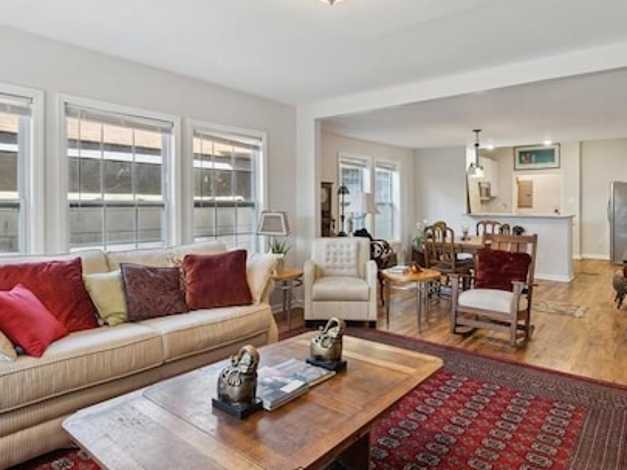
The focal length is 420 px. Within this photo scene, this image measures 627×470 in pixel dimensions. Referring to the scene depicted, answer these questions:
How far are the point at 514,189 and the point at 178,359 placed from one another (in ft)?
28.6

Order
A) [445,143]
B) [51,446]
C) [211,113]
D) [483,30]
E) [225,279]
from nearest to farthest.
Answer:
1. [51,446]
2. [483,30]
3. [225,279]
4. [211,113]
5. [445,143]

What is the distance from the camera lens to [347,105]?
471 centimetres

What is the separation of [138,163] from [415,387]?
3.10 m

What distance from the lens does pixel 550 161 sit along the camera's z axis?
28.9 ft

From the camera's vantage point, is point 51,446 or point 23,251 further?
point 23,251

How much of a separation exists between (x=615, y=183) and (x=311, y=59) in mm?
7613

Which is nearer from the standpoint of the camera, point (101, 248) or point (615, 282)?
point (101, 248)

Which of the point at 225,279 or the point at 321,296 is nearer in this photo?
the point at 225,279

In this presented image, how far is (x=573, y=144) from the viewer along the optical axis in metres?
8.47

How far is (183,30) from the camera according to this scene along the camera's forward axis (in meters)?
2.94

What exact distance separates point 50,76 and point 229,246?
2.26 meters

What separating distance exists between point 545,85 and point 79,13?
3890 mm

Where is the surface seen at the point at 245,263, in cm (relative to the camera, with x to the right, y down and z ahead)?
(-55, 22, 353)

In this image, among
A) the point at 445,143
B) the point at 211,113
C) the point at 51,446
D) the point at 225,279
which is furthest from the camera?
the point at 445,143

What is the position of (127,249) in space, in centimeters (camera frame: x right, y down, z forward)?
(-161, 11, 378)

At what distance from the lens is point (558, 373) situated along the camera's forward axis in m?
3.19

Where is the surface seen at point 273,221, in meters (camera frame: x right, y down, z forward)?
(-0.42, -0.15, 4.49)

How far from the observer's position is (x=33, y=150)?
3173 mm

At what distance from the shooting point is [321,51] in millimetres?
3310

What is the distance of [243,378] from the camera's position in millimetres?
1713

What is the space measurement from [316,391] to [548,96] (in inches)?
161

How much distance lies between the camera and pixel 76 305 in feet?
9.13
